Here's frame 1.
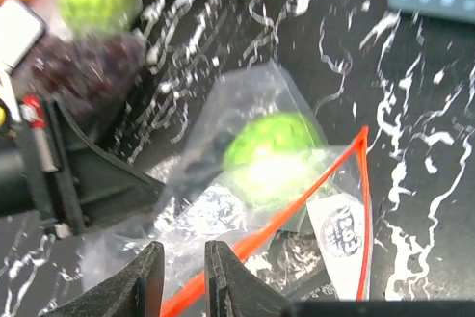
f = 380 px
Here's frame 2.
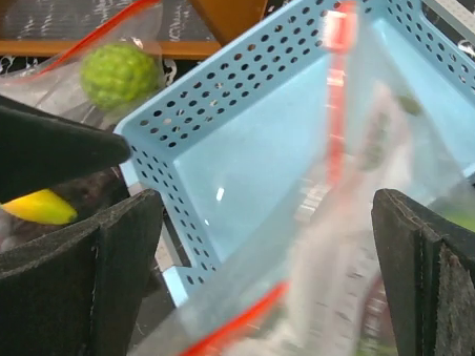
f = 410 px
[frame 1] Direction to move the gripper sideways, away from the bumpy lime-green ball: right.
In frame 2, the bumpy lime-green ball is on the left.
